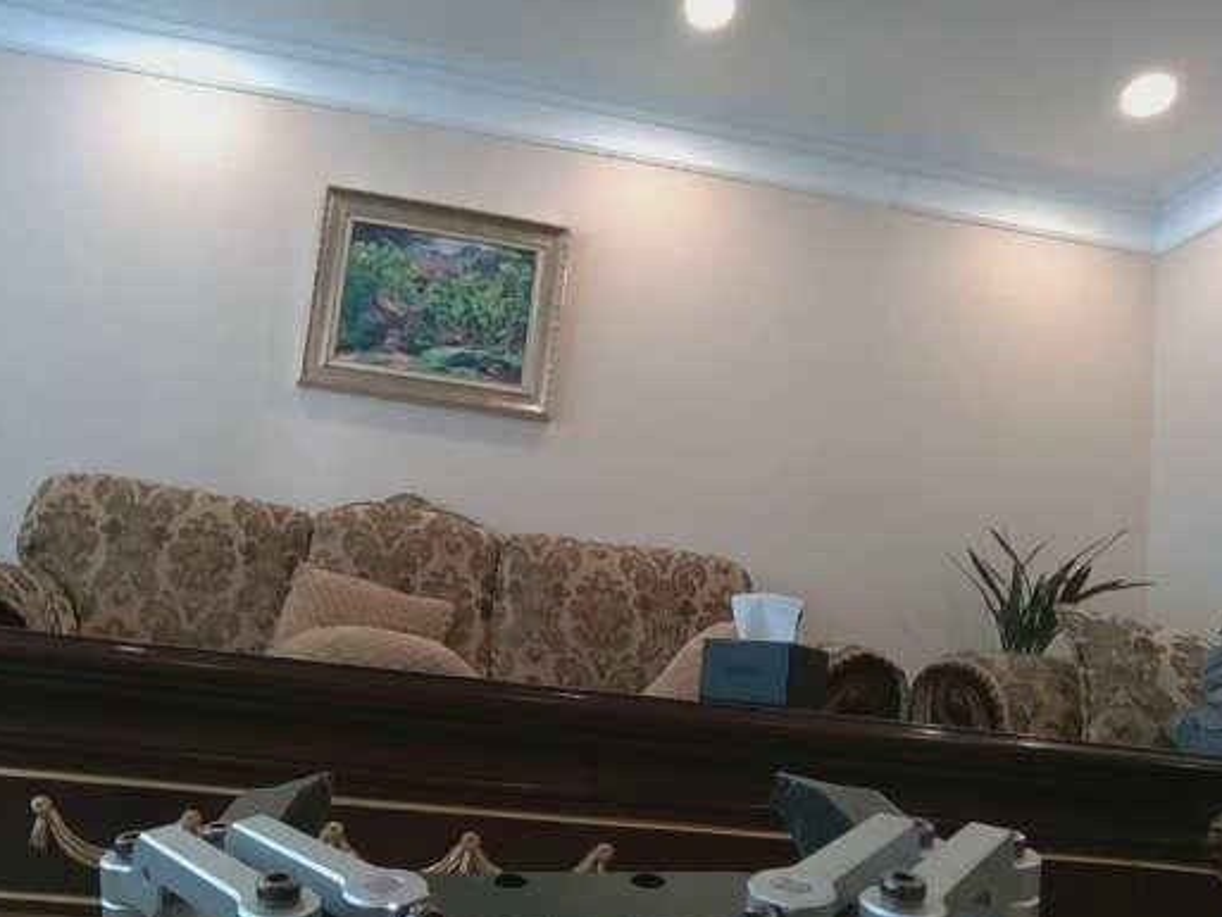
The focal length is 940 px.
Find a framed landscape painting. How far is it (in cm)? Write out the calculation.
Position in the image: (432, 301)
Edge pixels: (314, 285), (557, 320)
Size in the image = √((557 − 314)² + (320 − 285)²) = 246 px
True size ≈ 78.4 cm
Distance = focal length × true size / size in the image = 940 × 78.4 / 246 = 299.6 cm
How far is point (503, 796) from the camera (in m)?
0.75
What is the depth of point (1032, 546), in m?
3.20
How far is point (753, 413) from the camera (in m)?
3.11
